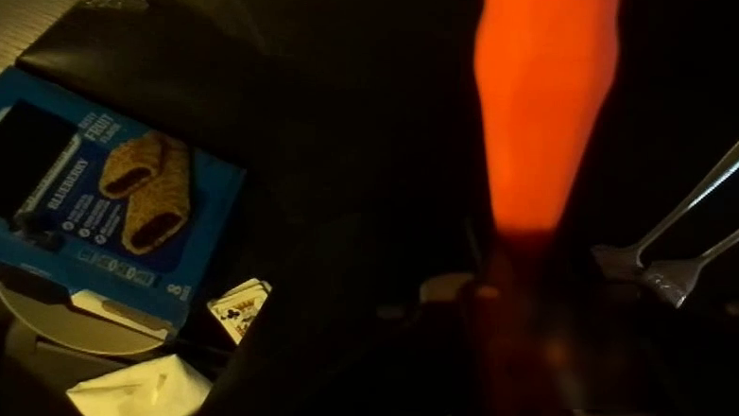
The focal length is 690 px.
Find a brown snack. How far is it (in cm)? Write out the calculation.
Position in the image: (158, 209)
Edge pixels: (139, 188), (189, 213)
Size in the image = sqrt((189 - 139)^2 + (213 - 188)^2) = 56 px
True size: about 4.1 cm
Distance from the camera = focal length * true size / size in the image = 690 * 4.1 / 56 = 50.5 cm
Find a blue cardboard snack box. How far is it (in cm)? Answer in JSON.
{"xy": [53, 192], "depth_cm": 48.7}
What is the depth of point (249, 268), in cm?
65.8
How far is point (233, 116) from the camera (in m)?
0.565
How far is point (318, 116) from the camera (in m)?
0.561
